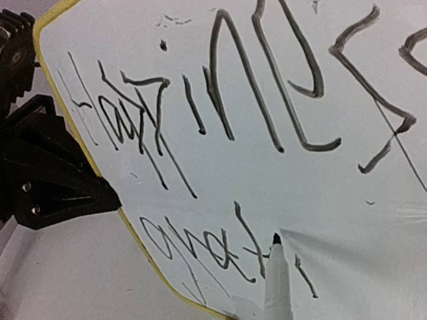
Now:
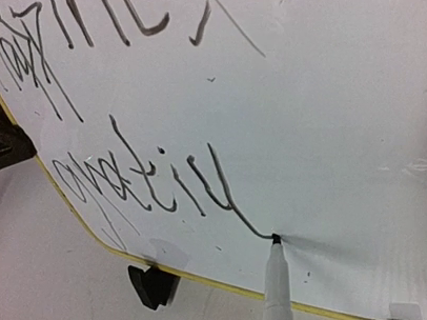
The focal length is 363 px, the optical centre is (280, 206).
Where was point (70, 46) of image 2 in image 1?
[201, 132]
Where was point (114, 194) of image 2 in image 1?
[212, 261]
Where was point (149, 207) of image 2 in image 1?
[253, 280]
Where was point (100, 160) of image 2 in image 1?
[206, 233]
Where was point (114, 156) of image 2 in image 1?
[226, 233]
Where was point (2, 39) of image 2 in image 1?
[103, 98]
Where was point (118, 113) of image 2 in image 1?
[246, 201]
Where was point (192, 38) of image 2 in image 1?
[362, 166]
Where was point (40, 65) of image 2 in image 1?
[152, 136]
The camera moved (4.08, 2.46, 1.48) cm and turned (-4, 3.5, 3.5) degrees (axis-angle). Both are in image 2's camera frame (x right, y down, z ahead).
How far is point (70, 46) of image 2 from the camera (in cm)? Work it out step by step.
Match in image 1: (201, 132)
Lens distortion: too large to triangulate
Estimated depth ≈ 11.0 cm
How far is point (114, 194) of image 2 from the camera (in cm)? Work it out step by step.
Match in image 1: (212, 261)
Lens distortion: too large to triangulate
Estimated depth ≈ 17.6 cm
